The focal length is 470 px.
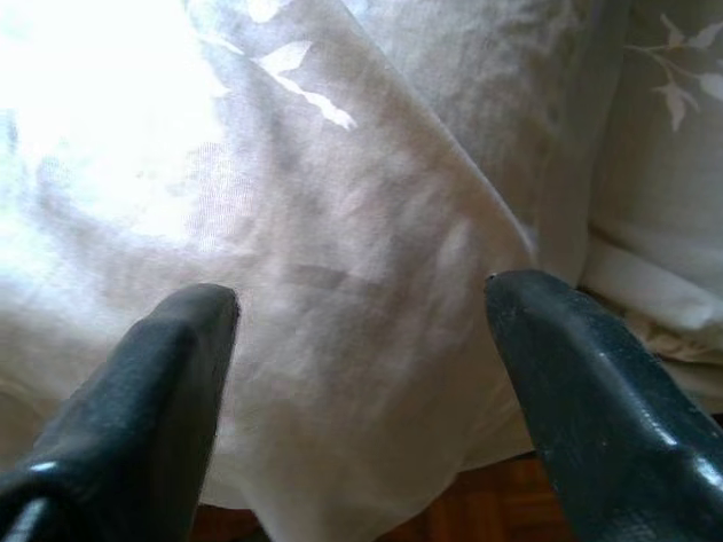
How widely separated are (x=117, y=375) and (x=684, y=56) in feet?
0.91

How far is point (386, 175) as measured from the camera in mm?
137

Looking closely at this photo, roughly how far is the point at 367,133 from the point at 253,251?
49 millimetres

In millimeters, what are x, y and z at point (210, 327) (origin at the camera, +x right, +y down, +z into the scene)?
(-26, 10, 78)

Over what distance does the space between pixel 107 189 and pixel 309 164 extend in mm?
63

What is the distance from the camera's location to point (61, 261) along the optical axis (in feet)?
0.47

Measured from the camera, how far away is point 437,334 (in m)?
0.15

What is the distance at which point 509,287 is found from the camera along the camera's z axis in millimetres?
89

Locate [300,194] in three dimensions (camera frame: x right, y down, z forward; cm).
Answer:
(-1.8, -2.3, 13.7)

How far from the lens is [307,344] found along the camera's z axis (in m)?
0.14

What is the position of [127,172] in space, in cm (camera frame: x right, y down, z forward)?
(-7.2, -3.0, 13.9)

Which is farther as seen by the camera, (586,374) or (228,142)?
(228,142)

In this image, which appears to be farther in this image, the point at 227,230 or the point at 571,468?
the point at 227,230

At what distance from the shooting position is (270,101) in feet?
0.45

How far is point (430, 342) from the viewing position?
0.488ft

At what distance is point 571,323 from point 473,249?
0.08 meters

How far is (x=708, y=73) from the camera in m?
0.22

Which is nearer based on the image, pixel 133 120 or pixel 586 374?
pixel 586 374

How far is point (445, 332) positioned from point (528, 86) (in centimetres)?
8.7

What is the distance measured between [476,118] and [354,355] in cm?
8.4

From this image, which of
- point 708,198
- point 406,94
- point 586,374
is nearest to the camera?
point 586,374

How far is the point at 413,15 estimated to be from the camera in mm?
141

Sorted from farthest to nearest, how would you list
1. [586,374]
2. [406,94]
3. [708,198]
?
1. [708,198]
2. [406,94]
3. [586,374]
